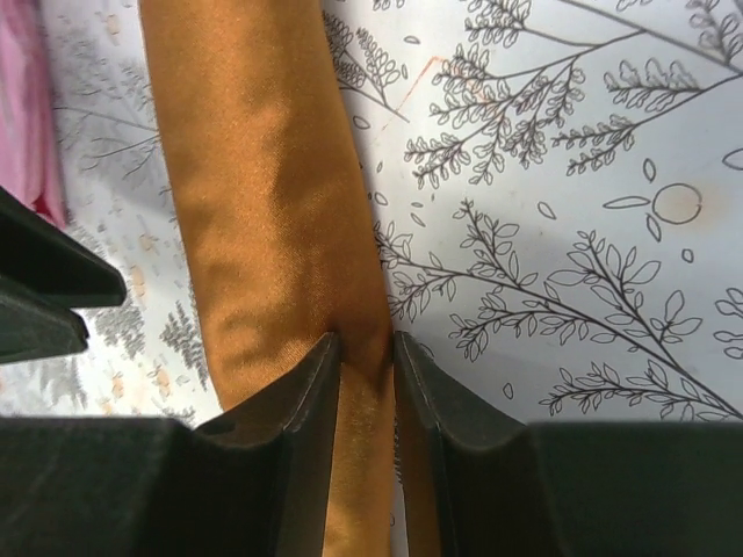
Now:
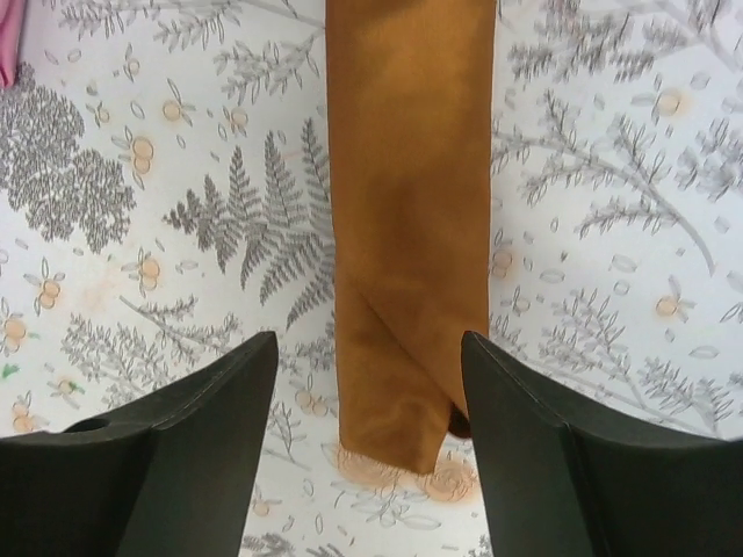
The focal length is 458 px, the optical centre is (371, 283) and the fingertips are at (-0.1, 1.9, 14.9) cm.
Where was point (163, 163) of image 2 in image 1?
[150, 288]
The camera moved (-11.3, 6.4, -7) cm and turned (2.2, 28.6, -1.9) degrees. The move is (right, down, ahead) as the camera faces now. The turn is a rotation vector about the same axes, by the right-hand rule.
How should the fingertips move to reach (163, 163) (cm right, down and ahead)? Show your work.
Match in image 1: (150, 288)
Lens distortion: small
Corrected for the turn = (150, 288) rotated by (-2.2, -28.6, 1.9) degrees = (-269, 297)
Shift in x = -269 − 163 = -432 px
Pixels from centre = -269 − 371 = -640 px
Depth = (focal length × move right − pixels from centre × move ahead) / shift = (458 × (-11.3) − (-640) × (-7)) / (-432) = (-5175.4 − 4480) / (-432) = -9655.4 / (-432) = 22.4 cm
Right of the camera ≈ -10.3 cm
Down from the camera ≈ -6.0 cm
Offset = (right, down, depth) − fingertips = (-10.3, -6.0, 22.4) − (-0.1, 1.9, 14.9) = (-10.2, -7.9, 7.5) cm
If I closed now, would that point be between the fingertips? no
